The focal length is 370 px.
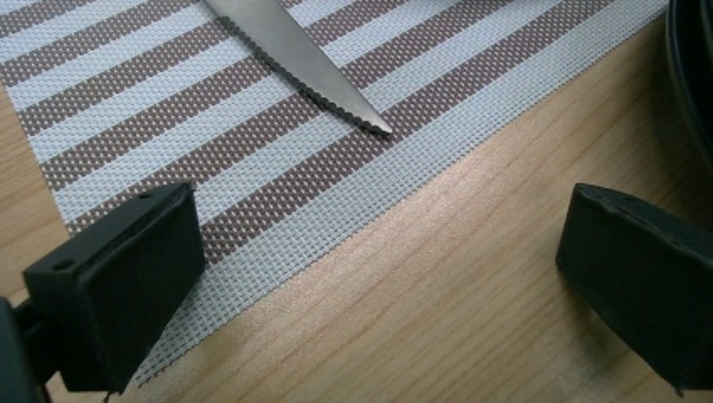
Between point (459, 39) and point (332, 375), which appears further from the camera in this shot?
point (459, 39)

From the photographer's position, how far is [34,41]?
12.4cm

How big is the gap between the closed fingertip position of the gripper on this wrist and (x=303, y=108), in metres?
0.045

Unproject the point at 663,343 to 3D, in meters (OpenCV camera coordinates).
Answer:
(0.051, 0.024, 0.060)

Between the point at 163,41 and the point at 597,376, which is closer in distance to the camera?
the point at 597,376

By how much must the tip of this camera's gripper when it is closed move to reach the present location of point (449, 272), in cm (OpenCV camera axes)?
(1.4, 1.2, -1.9)

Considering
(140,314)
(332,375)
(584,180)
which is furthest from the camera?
(584,180)

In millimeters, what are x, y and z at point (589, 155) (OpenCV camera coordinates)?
(70, -14, 108)

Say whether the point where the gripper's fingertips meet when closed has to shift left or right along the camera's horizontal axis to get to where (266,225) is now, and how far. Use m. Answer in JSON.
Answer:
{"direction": "left", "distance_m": 0.035}

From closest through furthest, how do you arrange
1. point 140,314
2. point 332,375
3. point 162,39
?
point 140,314, point 332,375, point 162,39

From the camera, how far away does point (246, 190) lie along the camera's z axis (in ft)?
0.336

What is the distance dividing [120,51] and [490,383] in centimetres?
15.0

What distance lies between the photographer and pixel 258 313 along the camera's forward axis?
0.090m

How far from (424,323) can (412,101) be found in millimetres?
67

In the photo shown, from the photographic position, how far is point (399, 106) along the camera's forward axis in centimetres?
11.4

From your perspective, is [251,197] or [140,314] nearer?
[140,314]

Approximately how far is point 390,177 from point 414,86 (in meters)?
0.034

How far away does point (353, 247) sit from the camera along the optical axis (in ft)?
0.316

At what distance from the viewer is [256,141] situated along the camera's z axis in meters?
0.109

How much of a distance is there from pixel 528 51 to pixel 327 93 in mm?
71

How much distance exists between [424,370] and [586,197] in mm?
52

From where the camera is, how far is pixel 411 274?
9.4 cm

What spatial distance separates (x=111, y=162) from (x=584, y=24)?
0.537 ft

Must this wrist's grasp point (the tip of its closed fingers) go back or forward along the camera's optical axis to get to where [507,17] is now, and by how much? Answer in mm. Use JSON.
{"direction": "forward", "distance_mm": 18}

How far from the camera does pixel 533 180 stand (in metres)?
0.105

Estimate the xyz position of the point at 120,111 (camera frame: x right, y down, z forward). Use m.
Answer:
(-0.073, -0.028, 0.113)

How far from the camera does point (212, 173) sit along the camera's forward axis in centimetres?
10.5
